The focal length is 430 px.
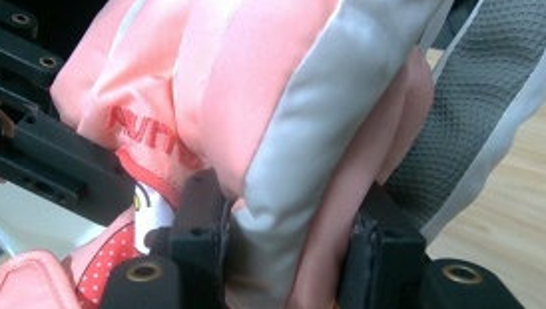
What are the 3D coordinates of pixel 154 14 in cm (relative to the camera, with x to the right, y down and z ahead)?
(-2.6, -3.0, 9.4)

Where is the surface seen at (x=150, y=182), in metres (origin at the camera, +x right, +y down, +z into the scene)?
(-0.027, 0.006, 0.092)

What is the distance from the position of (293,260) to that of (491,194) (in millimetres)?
329

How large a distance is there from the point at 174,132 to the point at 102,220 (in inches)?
2.05

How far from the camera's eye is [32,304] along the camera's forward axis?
0.281 ft

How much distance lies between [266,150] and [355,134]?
0.74 inches

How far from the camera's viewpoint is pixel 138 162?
0.093 m

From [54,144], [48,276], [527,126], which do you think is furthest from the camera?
[527,126]

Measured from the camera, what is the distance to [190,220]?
0.253 ft

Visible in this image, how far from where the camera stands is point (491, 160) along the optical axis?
102 millimetres

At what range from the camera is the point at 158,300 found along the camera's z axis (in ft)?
0.201

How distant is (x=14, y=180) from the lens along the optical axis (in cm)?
11.2

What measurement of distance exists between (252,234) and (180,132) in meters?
0.027

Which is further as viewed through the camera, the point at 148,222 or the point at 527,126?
the point at 527,126

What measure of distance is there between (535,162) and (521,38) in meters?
0.320

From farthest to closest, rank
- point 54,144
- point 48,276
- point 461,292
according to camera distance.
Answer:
point 54,144, point 48,276, point 461,292

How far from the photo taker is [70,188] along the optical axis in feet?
0.379

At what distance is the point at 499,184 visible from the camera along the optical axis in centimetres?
36.9

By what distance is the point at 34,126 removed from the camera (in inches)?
4.31

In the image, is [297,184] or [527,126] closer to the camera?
[297,184]

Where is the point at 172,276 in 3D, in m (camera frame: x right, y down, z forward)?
(-0.016, 0.019, 0.066)

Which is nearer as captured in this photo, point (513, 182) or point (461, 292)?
point (461, 292)
